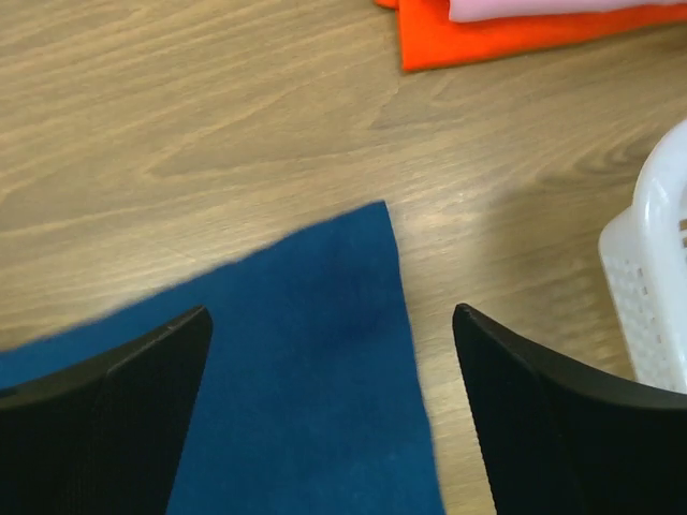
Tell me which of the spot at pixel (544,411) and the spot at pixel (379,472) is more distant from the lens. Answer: The spot at pixel (379,472).
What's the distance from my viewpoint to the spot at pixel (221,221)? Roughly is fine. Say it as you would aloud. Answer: Ten inches.
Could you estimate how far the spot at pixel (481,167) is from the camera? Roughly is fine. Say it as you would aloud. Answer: Nine inches.
